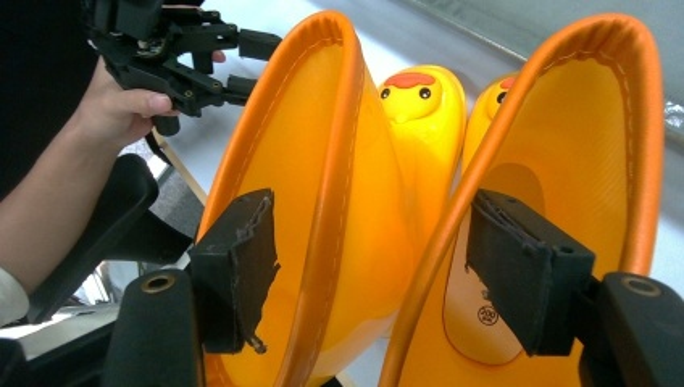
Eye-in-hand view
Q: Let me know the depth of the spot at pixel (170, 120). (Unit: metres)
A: 0.338 metres
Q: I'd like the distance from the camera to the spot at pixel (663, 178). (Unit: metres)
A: 0.230 metres
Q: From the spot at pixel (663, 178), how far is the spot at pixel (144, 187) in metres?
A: 0.491 metres
